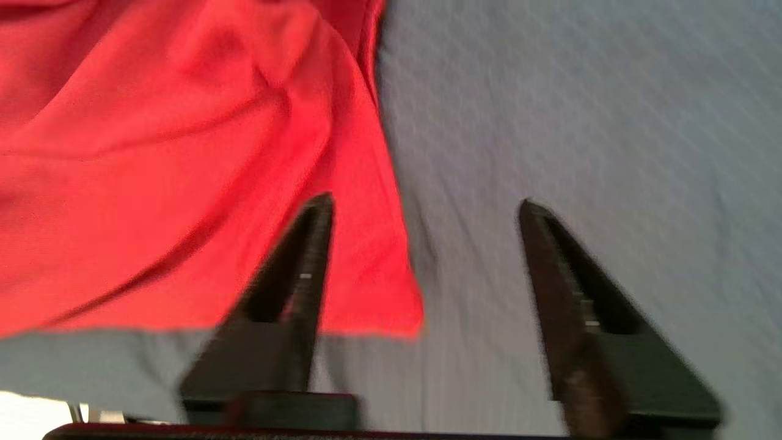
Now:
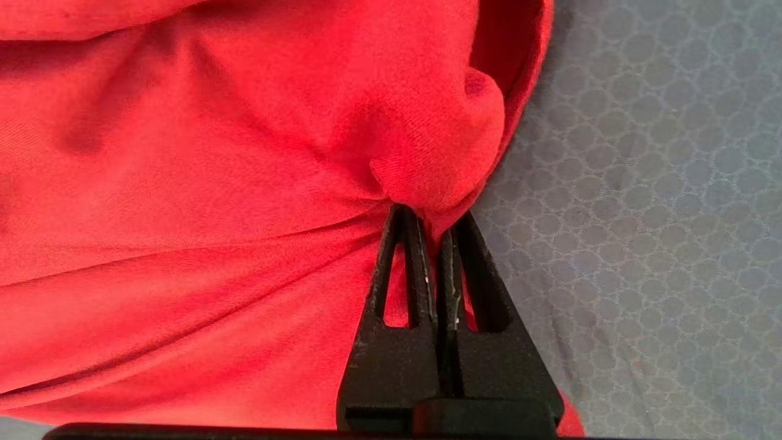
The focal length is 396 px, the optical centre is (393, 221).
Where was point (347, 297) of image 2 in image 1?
[256, 204]
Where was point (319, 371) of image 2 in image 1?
[240, 263]
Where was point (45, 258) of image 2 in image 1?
[44, 186]
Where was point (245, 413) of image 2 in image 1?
[188, 305]
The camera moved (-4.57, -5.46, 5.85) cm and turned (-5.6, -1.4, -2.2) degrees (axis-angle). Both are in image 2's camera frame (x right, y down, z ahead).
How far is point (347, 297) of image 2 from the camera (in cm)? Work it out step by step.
Same point in image 1: (256, 204)
Lens distortion: small
With the camera's turn undone = (256, 204) rotated by (5.6, 1.4, 2.2) degrees = (267, 160)
Parallax in y = 160 - 297 = -137 px
Pixels from centre = 160 - 221 = -61 px
Depth = (focal length * move down - pixels from centre * move ahead) / parallax = (396 * (-5.46) - (-61) * 5.85) / (-137) = (-2162.16 - (-356.85)) / (-137) = -1805.31 / (-137) = 13.2 cm
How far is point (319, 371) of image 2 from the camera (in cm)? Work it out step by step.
Same point in image 1: (240, 263)
Lens distortion: small
With the camera's turn undone = (240, 263) rotated by (5.6, 1.4, 2.2) degrees = (251, 218)
Parallax in y = 218 - 371 = -153 px
Pixels from centre = 218 - 221 = -3 px
Depth = (focal length * move down - pixels from centre * move ahead) / parallax = (396 * (-5.46) - (-3) * 5.85) / (-153) = (-2162.16 - (-17.55)) / (-153) = -2144.61 / (-153) = 14.0 cm
